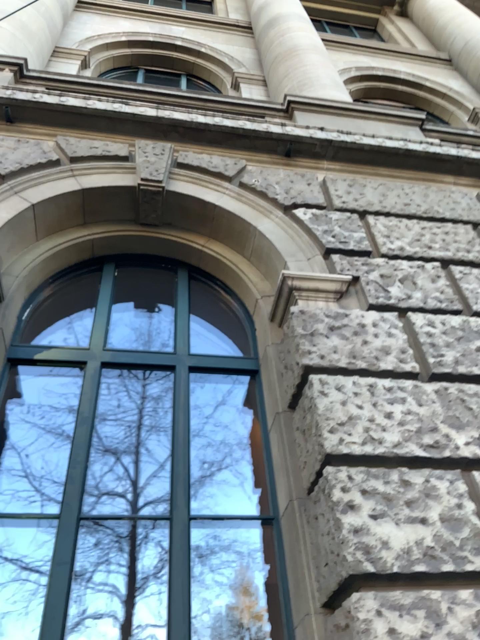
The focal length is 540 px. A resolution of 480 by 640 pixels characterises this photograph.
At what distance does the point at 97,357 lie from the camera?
10.9 ft

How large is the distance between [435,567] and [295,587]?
0.72 m

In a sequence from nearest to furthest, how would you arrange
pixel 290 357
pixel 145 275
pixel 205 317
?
1. pixel 290 357
2. pixel 145 275
3. pixel 205 317

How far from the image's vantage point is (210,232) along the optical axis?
12.9 feet

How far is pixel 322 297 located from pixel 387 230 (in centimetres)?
91

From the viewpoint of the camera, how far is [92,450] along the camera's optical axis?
2.93 meters

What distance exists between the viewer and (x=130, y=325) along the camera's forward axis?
4824 millimetres

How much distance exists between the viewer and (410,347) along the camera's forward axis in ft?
9.59

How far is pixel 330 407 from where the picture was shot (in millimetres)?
2531

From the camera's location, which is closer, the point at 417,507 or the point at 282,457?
the point at 417,507

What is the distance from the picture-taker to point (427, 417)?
2.58 meters

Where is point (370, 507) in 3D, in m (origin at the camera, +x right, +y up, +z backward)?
(0.53, -0.79, -2.19)

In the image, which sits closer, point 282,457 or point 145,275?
point 282,457

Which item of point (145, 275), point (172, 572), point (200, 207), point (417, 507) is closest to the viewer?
point (417, 507)

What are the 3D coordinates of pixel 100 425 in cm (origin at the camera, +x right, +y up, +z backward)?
(-79, -64, -307)

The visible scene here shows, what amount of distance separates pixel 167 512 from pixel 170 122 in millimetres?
2895

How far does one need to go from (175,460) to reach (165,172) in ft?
6.94

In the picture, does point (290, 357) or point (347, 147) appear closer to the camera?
point (290, 357)

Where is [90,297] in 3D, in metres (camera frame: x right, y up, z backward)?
(-1.13, 0.12, -4.08)

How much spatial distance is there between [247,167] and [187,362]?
164 centimetres

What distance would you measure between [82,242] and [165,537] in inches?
80.1

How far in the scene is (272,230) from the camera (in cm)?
361

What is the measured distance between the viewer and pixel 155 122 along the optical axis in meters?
4.16
